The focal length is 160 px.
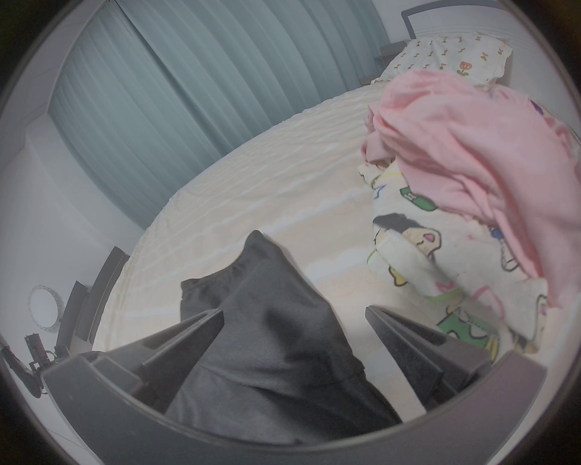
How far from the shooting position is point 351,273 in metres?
0.113

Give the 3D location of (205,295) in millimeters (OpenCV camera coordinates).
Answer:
(-88, 65, 144)

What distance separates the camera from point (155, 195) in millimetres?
1437

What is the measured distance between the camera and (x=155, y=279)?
0.283m

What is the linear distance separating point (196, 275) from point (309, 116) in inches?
26.60

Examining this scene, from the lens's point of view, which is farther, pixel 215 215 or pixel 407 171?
pixel 215 215

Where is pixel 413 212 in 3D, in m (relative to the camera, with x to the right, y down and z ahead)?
(0.085, -0.014, 0.091)

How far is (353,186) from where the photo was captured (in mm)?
172

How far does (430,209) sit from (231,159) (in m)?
0.751

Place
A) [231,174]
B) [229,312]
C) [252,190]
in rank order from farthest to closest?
1. [231,174]
2. [252,190]
3. [229,312]

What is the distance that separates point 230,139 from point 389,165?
1.326 metres

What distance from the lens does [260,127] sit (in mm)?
1056

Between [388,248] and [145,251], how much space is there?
78.0 centimetres

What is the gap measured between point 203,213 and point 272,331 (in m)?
0.351

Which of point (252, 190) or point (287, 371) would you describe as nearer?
point (287, 371)

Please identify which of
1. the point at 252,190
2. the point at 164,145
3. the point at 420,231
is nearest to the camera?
the point at 420,231

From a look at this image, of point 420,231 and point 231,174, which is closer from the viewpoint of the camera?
point 420,231

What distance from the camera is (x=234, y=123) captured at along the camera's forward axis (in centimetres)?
102.1

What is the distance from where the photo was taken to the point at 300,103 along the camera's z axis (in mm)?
950

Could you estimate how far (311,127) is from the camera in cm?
41.9

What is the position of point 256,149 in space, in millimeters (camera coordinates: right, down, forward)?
(-127, -315, 546)

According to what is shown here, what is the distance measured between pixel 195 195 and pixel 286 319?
62.6 centimetres

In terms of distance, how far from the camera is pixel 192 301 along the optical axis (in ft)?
0.486
